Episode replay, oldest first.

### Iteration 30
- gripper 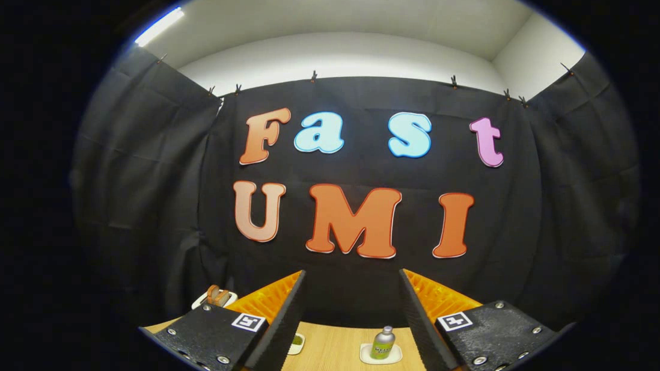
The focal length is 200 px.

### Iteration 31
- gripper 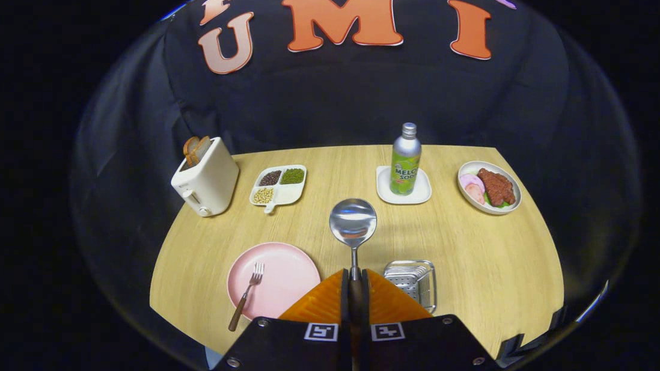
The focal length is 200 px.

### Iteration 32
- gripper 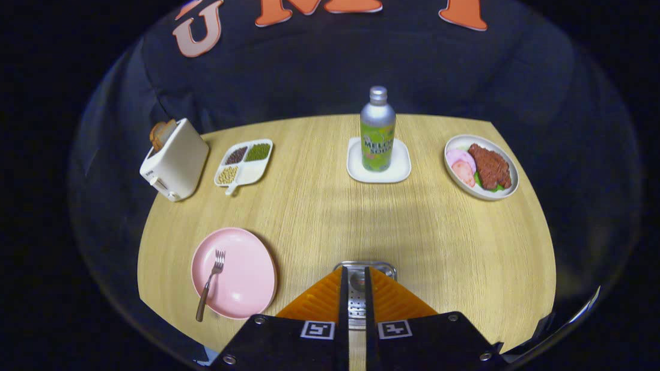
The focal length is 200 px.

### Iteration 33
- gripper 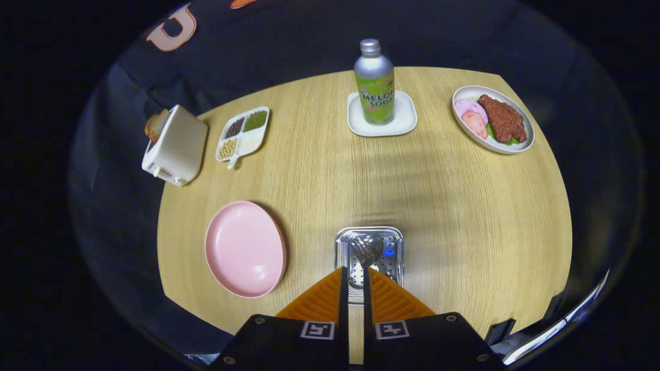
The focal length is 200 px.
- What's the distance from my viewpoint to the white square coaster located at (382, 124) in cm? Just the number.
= 34.8
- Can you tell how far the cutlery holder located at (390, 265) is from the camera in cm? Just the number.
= 24.9
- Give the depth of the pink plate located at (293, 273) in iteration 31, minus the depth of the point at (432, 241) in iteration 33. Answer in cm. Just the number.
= 9.3
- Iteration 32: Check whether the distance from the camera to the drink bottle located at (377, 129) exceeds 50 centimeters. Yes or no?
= No
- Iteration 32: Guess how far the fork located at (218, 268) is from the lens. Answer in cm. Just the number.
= 31.4
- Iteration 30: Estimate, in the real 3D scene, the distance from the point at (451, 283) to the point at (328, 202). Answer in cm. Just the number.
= 63.7
